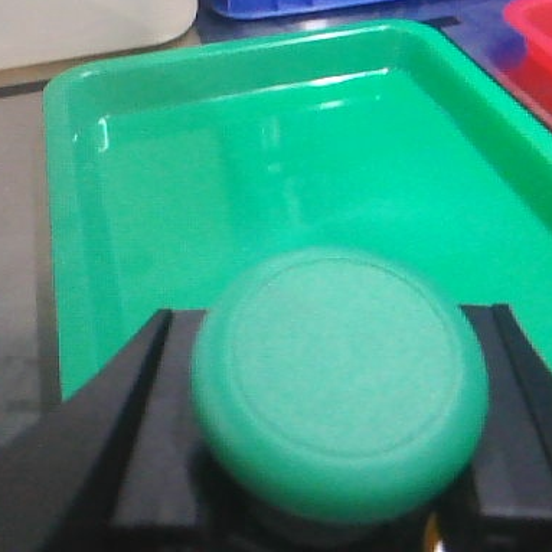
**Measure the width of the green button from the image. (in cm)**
3.5 cm.

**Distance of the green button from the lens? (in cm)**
8.2 cm.

